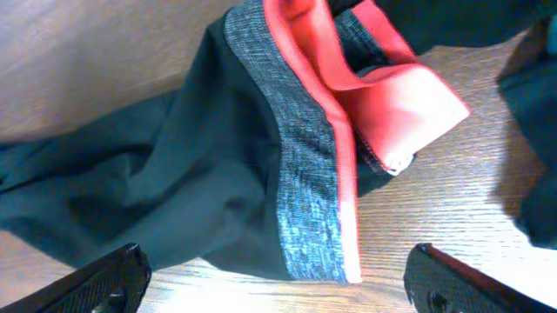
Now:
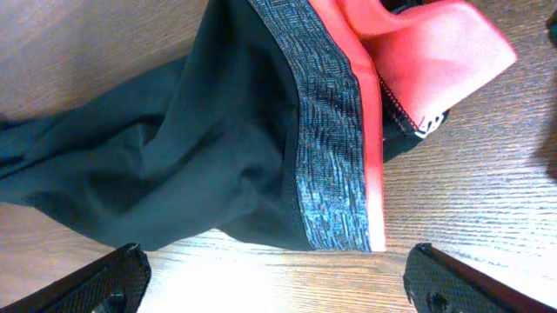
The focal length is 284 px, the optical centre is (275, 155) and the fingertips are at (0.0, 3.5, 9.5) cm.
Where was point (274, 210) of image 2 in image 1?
[256, 241]
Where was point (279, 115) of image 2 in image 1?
[262, 153]
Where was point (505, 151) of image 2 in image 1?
[467, 189]
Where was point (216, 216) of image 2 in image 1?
[201, 245]
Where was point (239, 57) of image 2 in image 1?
[226, 98]
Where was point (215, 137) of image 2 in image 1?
[201, 170]
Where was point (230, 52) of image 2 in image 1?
[217, 93]
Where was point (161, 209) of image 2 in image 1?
[147, 237]
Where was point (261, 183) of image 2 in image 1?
[244, 216]
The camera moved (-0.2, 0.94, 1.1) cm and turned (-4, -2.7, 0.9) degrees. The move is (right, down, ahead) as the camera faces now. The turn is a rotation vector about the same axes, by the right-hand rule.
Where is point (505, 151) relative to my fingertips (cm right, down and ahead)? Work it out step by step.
Same point in image 1: (467, 189)
Lens distortion: small
Without the rotation = (467, 189) rotated by (4, 2.7, -0.9) degrees = (486, 167)
Parallax in x = 486 - 505 = -19 px
Pixels from centre = 486 - 275 = 211 px
Depth = (focal length * move right - pixels from centre * move ahead) / parallax = (284 * (-0.2) - 211 * 1.1) / (-19) = (-56.8 - 232.1) / (-19) = -288.9 / (-19) = 15.2 cm
Right of the camera: about 12.5 cm
Down from the camera: about -0.2 cm
Offset = (right, down, depth) - fingertips = (12.5, -0.2, 15.2) - (0.0, 3.5, 9.5) = (12.5, -3.7, 5.7) cm
Is that point where the fingertips would close? no
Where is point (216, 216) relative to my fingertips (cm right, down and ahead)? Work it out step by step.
Same point in image 1: (201, 245)
Lens distortion: small
Without the rotation = (201, 245) rotated by (4, 2.7, -0.9) degrees = (218, 224)
Parallax in y = 224 - 216 = 8 px, too small to triangulate
Depth by eye: about 23.7 cm
Right of the camera = (x - centre x) * depth / focal length = (216 - 275) * 23.7 / 284 = -4.9 cm
Down from the camera = (y - centre y) * depth / focal length = (216 - 155) * 23.7 / 284 = 5.1 cm
Offset = (right, down, depth) - fingertips = (-4.9, 5.1, 23.7) - (0.0, 3.5, 9.5) = (-4.9, 1.6, 14.2) cm
Is that point where the fingertips would close? no
